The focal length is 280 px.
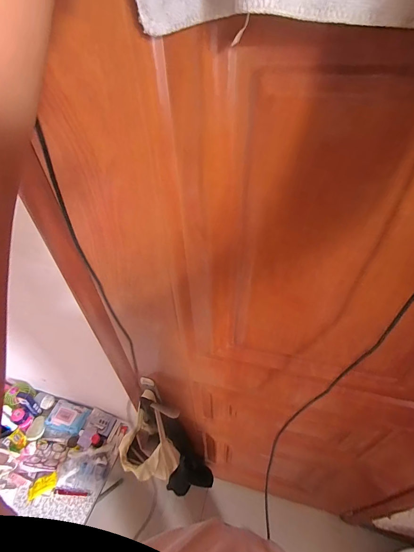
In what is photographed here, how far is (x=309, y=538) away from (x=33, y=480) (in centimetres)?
132.1

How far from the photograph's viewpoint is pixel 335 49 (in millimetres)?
228

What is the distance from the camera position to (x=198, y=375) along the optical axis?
2.240 feet

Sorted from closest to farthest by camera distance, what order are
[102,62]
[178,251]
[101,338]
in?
[102,62] → [178,251] → [101,338]

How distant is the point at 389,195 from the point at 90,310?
587 millimetres

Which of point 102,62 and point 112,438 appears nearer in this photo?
point 102,62

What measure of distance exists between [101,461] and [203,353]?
2.628ft

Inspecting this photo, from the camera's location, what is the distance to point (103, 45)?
26.1 centimetres

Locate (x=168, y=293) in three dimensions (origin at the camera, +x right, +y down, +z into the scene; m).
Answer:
(-0.068, 0.031, 0.490)

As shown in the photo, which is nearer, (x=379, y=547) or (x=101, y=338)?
(x=101, y=338)

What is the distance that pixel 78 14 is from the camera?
0.248 metres

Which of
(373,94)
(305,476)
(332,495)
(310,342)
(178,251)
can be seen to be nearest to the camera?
(373,94)

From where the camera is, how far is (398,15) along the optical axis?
0.188 metres

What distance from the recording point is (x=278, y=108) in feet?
0.866

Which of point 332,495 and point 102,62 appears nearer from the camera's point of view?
point 102,62

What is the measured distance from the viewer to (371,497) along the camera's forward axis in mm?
1042

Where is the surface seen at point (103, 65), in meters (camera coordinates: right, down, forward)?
(-0.101, -0.207, 0.272)

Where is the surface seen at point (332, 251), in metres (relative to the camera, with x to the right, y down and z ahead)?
(0.159, -0.031, 0.350)

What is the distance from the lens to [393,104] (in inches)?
9.54

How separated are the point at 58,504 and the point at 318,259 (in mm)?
1224

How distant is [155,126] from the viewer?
30.3 cm

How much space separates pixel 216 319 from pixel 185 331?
0.084 metres

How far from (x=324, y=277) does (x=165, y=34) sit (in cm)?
32.0
